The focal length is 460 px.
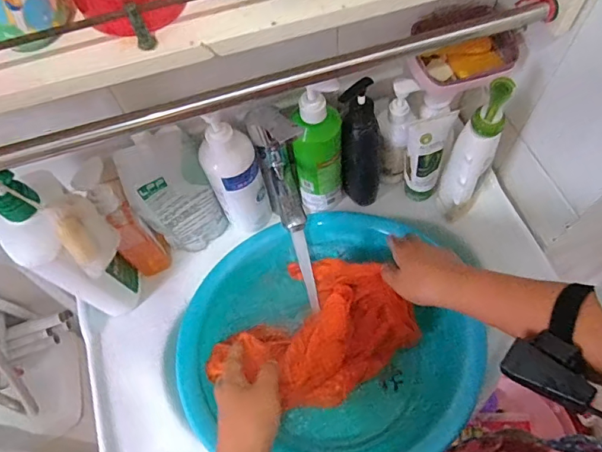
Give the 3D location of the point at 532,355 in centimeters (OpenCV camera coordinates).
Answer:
(19.7, 11.0, 37.6)

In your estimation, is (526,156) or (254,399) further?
(526,156)

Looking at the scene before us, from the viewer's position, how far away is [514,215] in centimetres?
63.4

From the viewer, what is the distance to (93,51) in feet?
1.08

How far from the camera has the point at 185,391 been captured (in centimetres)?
53.1

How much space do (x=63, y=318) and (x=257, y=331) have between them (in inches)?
14.82

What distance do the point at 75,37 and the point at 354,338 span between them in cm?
45.8

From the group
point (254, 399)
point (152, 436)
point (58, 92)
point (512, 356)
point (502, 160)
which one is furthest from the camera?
point (502, 160)

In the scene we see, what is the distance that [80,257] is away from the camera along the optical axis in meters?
0.47

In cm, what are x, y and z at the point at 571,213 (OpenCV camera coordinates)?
(34.7, -1.5, 56.0)

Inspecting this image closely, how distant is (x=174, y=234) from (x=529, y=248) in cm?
48.8

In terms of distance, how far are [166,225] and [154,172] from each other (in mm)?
84

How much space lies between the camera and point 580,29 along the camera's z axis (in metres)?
0.45

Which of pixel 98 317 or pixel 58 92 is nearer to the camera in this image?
pixel 58 92

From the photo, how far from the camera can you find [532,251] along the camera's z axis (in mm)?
618

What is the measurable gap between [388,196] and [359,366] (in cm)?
26.0

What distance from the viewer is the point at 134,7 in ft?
0.99

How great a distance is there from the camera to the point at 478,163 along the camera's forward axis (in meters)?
0.55

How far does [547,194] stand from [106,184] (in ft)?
1.82

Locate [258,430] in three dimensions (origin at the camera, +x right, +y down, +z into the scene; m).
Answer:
(-0.037, 0.180, 0.411)

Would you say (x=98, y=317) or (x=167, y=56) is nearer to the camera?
(x=167, y=56)

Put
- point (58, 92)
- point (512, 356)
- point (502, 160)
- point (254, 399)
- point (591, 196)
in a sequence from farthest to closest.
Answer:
point (502, 160) → point (591, 196) → point (254, 399) → point (512, 356) → point (58, 92)

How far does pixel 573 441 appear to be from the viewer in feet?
1.82
